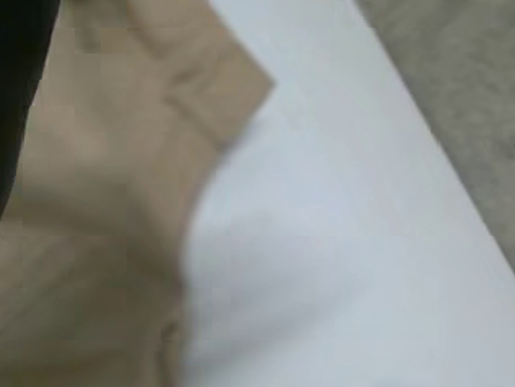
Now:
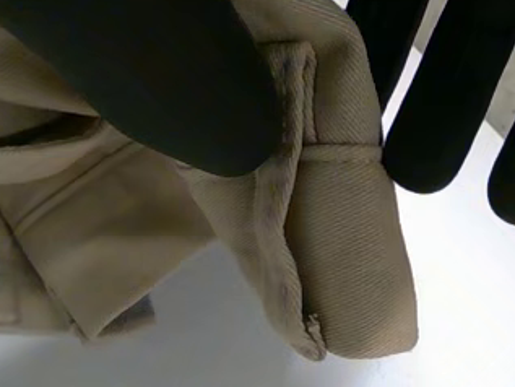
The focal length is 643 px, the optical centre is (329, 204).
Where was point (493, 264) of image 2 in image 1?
[405, 289]
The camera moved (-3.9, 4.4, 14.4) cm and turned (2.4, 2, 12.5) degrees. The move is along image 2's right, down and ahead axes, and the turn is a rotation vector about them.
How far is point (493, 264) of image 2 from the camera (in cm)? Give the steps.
In image 1: (405, 289)
Lens distortion: small
Without the rotation = (405, 289) rotated by (-2.4, -2, -12.5) degrees = (402, 300)
Disparity in x = 402 - 493 = -91 px
Pixels from centre = 402 - 329 = 73 px
Depth = (focal length * move right - pixels from centre * move ahead) / disparity = (643 * (-3.9) - 73 * 14.4) / (-91) = (-2507.7 - 1051.2) / (-91) = -3558.9 / (-91) = 39.1 cm
